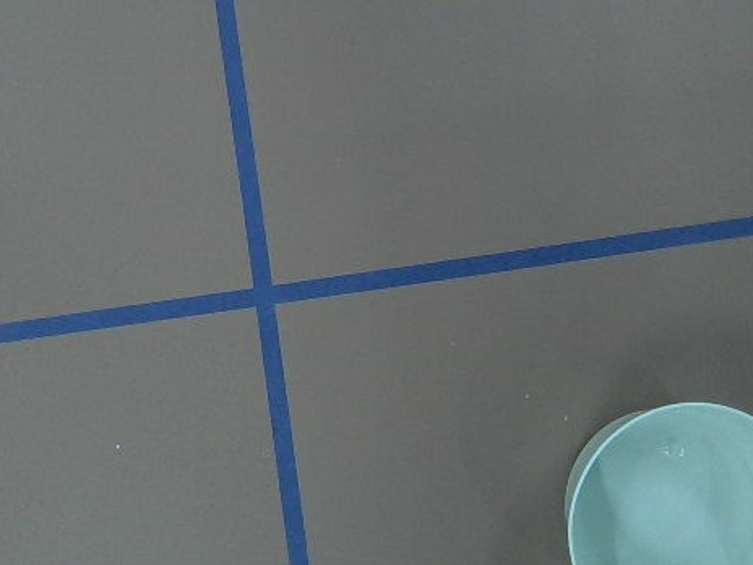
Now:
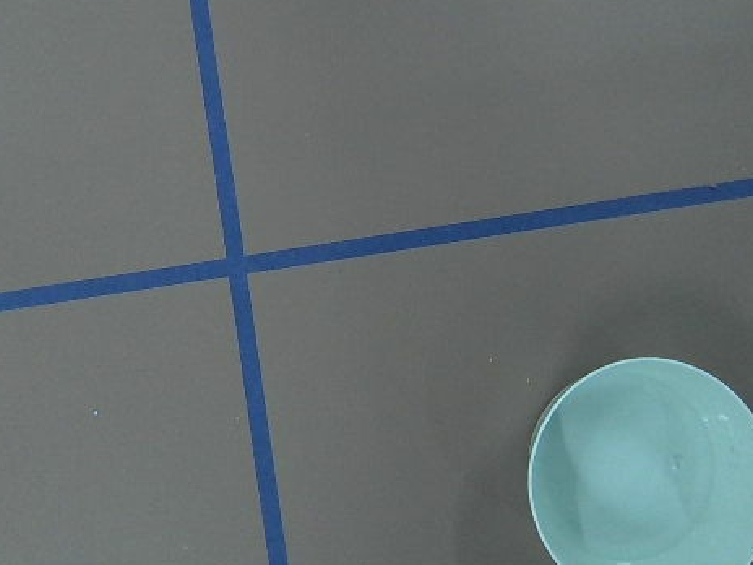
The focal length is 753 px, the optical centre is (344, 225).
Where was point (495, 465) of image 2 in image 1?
[531, 506]
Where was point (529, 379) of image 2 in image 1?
[567, 417]
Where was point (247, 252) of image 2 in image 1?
[275, 281]
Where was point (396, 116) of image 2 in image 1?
[431, 140]
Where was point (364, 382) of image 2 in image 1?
[395, 418]
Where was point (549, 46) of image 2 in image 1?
[592, 68]
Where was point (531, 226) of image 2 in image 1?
[571, 258]
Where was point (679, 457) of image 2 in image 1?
[722, 500]
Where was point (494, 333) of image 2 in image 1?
[531, 369]
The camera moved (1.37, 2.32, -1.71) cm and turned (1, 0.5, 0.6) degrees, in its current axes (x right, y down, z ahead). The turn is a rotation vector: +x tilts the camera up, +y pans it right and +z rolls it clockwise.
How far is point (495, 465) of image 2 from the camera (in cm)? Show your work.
In image 1: (531, 506)
Lens distortion: small
Without the rotation = (531, 506) rotated by (-1, -0.5, -0.6) degrees = (528, 518)
Disparity in y = 518 - 465 = 53 px
Pixels from centre = 518 - 225 = 293 px
Depth = (focal length * move down - pixels from centre * move ahead) / disparity = (753 * 2.32 - 293 * (-1.71)) / 53 = (1746.96 - (-501.03)) / 53 = 2247.99 / 53 = 42.4 cm
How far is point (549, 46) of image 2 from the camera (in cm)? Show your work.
In image 1: (592, 68)
Lens distortion: small
Without the rotation = (592, 68) rotated by (-1, -0.5, -0.6) degrees = (582, 80)
Disparity in y = 80 - 46 = 34 px
Pixels from centre = 80 - 225 = -145 px
Depth = (focal length * move down - pixels from centre * move ahead) / disparity = (753 * 2.32 - (-145) * (-1.71)) / 34 = (1746.96 - 247.95) / 34 = 1499.01 / 34 = 44.1 cm
